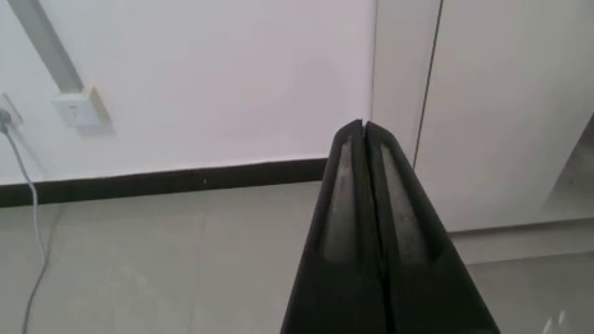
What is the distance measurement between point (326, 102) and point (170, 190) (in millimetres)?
441

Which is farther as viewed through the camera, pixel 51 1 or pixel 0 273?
pixel 0 273

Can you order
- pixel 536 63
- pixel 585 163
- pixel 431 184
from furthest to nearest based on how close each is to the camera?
pixel 585 163
pixel 431 184
pixel 536 63

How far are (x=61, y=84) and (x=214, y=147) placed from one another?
1.047 ft

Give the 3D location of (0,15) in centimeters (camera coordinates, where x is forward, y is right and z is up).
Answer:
(73.4, -50.8, 26.0)

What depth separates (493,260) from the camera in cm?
89.7

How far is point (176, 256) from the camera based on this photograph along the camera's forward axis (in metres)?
0.938

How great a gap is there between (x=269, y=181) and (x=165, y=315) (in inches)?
14.66

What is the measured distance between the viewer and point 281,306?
2.630 feet

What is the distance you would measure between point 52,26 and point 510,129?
791mm

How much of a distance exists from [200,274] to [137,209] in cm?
24.6

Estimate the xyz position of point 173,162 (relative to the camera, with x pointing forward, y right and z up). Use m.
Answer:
(0.986, -0.287, 0.011)

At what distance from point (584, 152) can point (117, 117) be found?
1.021m

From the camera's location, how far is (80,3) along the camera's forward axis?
727 millimetres

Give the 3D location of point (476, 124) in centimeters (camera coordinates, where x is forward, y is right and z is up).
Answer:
(58.3, 25.9, 6.2)

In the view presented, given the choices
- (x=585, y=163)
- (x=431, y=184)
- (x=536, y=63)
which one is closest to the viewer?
(x=536, y=63)

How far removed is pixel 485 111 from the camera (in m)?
0.567

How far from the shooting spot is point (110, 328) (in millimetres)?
847

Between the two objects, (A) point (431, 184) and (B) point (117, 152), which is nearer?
(A) point (431, 184)

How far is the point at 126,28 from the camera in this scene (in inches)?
29.99

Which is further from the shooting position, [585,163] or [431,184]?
[585,163]

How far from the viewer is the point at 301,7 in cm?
74.8

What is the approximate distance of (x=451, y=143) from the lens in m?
0.607
